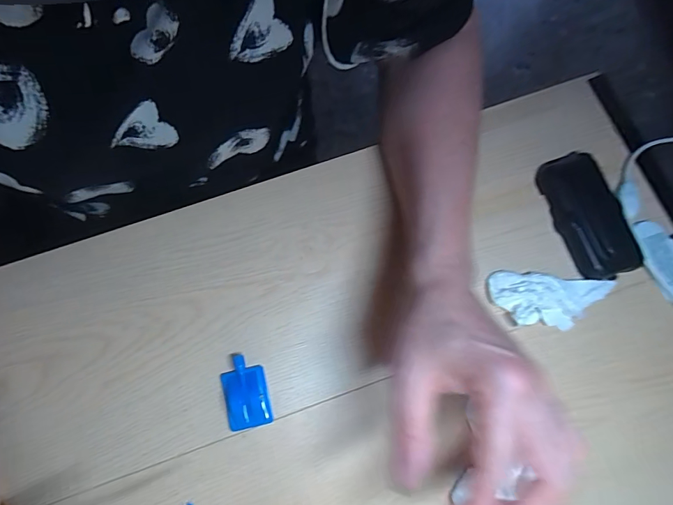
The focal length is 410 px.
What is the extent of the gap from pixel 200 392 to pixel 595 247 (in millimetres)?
343

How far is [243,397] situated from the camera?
31.4cm

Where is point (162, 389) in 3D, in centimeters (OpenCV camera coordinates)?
(-14.2, 11.1, 32.1)

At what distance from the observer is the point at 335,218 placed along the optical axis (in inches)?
14.20

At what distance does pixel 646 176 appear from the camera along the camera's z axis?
0.398 metres

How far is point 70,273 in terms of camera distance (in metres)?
0.332

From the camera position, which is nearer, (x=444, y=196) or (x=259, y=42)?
(x=259, y=42)

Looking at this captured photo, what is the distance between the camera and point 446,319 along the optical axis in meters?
0.247

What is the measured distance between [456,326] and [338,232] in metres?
0.145

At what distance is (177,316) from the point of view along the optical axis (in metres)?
0.335

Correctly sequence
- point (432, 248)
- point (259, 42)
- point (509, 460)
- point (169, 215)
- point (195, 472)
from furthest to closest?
point (169, 215), point (195, 472), point (432, 248), point (259, 42), point (509, 460)

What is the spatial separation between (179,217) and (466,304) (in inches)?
9.66

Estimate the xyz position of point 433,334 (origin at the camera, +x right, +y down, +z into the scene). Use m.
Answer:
(0.055, 0.048, 0.245)

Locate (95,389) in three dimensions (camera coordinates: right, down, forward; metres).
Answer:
(-0.196, 0.111, 0.316)

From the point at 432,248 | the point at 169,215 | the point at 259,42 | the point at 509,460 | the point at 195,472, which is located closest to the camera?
the point at 509,460

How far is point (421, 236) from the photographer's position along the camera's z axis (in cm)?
29.0

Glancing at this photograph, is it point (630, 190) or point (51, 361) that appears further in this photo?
point (630, 190)

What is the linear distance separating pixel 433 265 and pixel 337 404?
13.7 cm

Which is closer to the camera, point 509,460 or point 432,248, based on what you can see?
point 509,460

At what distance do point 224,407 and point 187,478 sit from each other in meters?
0.058

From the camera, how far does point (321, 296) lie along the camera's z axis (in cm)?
34.8

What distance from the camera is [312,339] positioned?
33.9 centimetres

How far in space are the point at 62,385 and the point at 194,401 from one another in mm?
108
